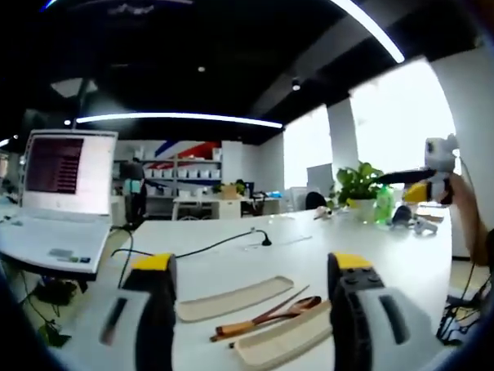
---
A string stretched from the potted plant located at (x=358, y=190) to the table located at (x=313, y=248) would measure 0.6 meters.
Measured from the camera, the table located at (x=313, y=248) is 0.5 meters away.
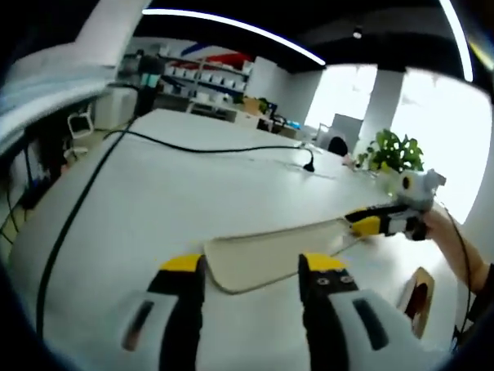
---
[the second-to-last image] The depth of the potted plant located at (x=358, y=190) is 0.9 meters.
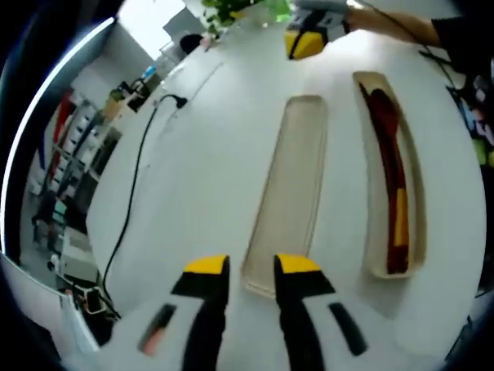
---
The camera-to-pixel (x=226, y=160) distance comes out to 0.2 meters.
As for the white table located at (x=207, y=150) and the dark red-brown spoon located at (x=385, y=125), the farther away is the white table.
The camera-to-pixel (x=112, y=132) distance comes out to 2.1 meters.
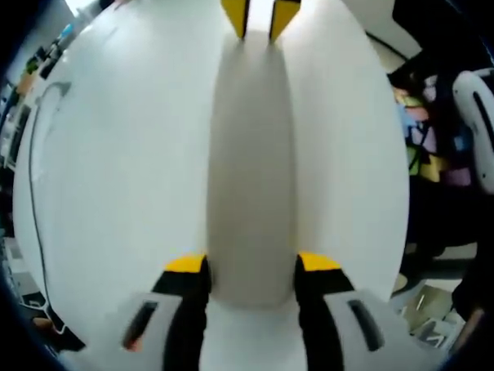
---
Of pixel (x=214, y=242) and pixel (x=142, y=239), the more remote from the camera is pixel (x=142, y=239).
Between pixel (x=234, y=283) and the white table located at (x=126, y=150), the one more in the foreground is pixel (x=234, y=283).
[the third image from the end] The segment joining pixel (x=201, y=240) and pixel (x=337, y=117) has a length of 3.5 meters.
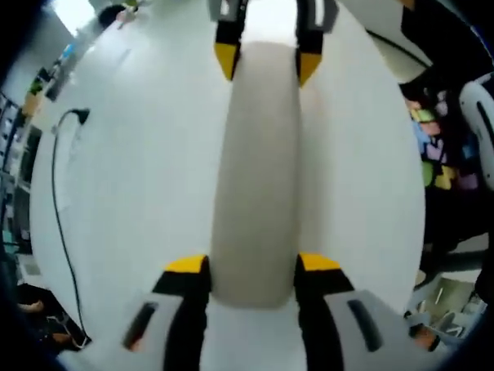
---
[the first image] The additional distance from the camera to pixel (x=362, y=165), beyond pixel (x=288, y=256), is 0.4 meters.
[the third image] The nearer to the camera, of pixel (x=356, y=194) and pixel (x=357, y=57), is pixel (x=356, y=194).
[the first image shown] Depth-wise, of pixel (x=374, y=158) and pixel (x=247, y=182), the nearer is pixel (x=374, y=158).
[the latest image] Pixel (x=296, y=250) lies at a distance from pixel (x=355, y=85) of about 0.2 meters.
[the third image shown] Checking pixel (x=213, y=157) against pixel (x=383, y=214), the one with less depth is pixel (x=383, y=214).
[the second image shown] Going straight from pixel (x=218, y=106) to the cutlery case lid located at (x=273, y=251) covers 2.9 meters.
